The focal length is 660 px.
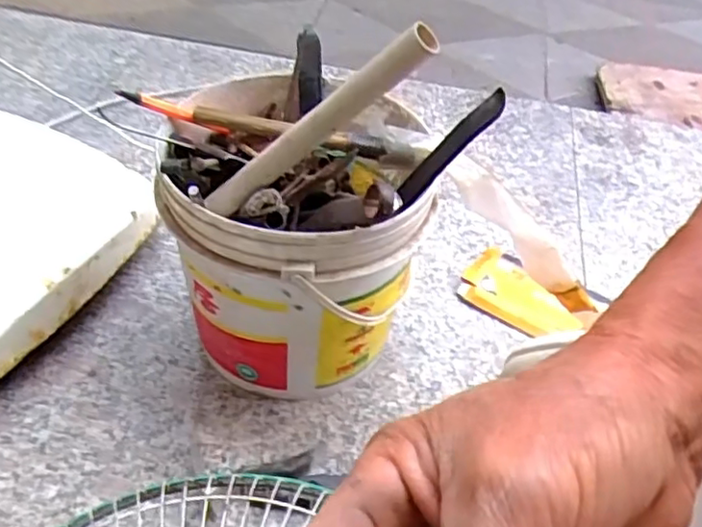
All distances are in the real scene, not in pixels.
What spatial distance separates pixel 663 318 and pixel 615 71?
45.36 inches

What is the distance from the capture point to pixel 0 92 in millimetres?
770

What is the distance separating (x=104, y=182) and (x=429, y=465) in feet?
1.792

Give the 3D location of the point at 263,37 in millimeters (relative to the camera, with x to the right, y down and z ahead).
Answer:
(-158, -412, 1196)

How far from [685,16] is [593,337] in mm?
1550

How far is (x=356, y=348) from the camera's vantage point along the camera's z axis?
0.510 meters

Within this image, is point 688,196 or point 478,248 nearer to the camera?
point 478,248

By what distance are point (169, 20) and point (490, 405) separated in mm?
1146

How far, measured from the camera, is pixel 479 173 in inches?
18.57

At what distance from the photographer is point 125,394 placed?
1.709 ft

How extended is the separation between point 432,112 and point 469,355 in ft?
1.272

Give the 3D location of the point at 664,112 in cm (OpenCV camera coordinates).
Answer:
(53.4, -25.7, 111.8)

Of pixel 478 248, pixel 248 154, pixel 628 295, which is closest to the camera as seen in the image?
pixel 628 295

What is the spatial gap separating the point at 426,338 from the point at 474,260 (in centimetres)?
11.8

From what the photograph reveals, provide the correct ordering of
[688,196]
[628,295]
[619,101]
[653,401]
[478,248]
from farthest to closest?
1. [619,101]
2. [688,196]
3. [478,248]
4. [628,295]
5. [653,401]

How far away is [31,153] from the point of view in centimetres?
65.9

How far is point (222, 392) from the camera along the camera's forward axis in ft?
1.727

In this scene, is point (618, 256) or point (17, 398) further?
point (618, 256)

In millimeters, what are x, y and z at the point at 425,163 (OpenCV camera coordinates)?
(50, -68, 444)

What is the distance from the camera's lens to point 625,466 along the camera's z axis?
164 mm

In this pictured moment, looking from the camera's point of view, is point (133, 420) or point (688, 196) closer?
point (133, 420)

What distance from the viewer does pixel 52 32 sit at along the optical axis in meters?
0.857

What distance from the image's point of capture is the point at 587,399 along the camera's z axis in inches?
6.87
